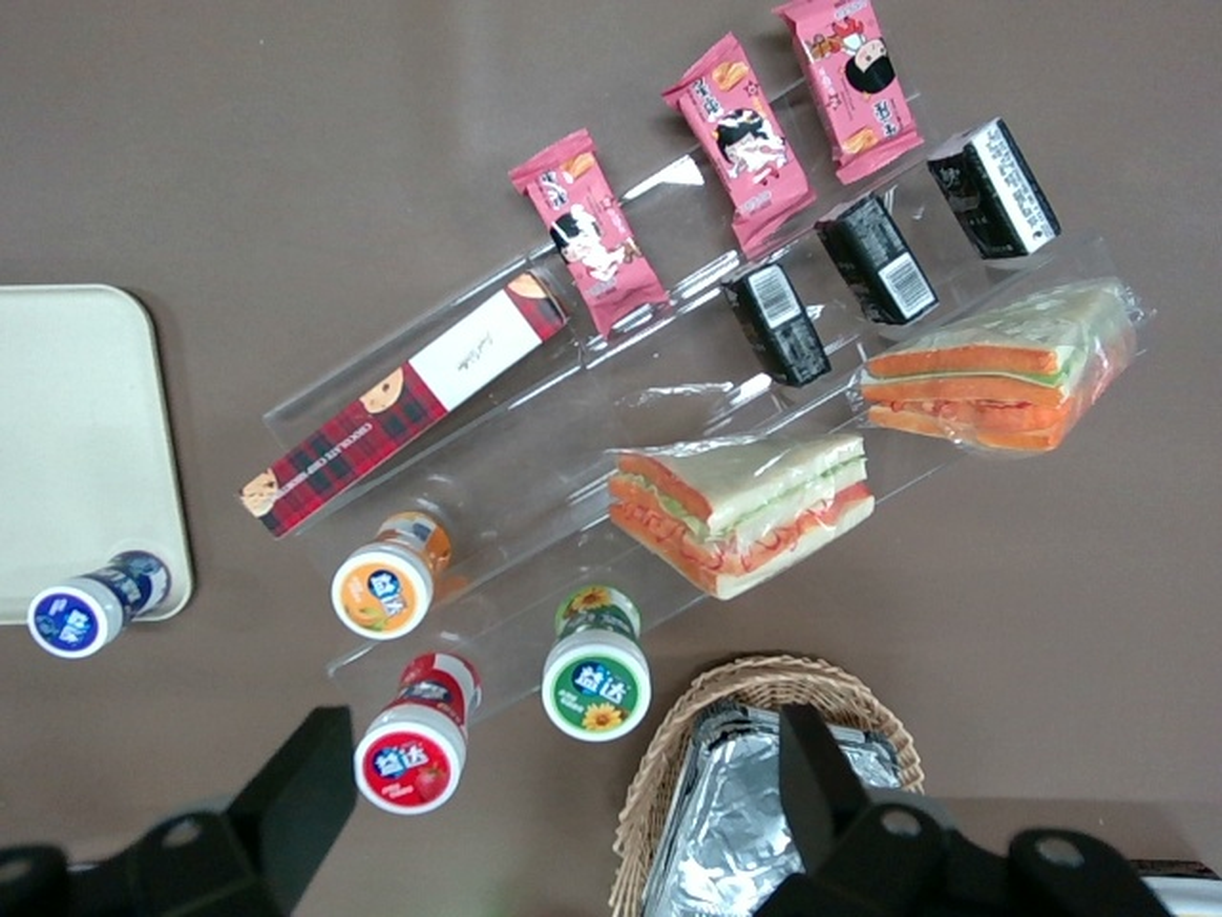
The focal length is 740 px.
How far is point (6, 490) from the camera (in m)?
0.578
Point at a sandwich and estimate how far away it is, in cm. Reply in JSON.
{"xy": [732, 511], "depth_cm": 32.6}
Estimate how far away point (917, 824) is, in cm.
9.4
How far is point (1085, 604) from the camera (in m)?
0.611
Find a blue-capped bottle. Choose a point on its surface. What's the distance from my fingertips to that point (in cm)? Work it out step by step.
Where the fingertips would meet: at (573, 712), depth ~ 15.5 cm
Blue-capped bottle: at (83, 612), depth ~ 51.3 cm
Forward = object depth - fingertip depth = 51.3 - 15.5 = 35.8 cm
Right of the fingertips ~ -36.8 cm
Down from the fingertips ~ 5.4 cm
Total distance = sqrt(forward**2 + right**2 + down**2) = sqrt(35.8**2 + (-36.8)**2 + 5.4**2) = 51.6 cm
